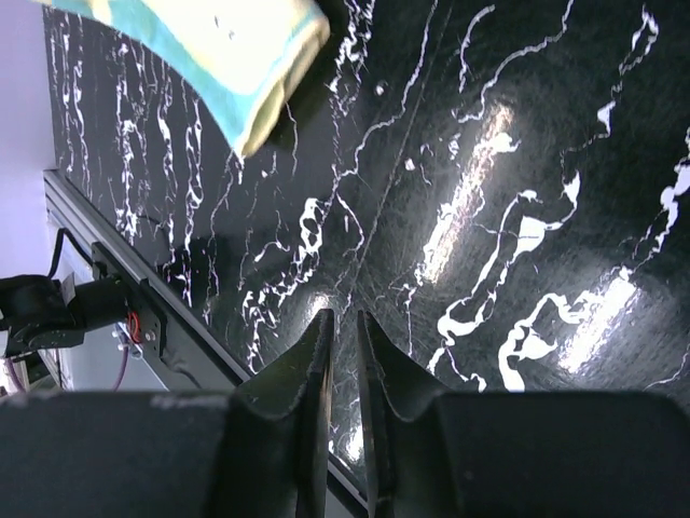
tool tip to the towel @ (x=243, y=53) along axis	20.5 centimetres.
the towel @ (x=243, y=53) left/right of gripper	Left.
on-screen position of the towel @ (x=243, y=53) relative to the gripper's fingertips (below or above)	Above.
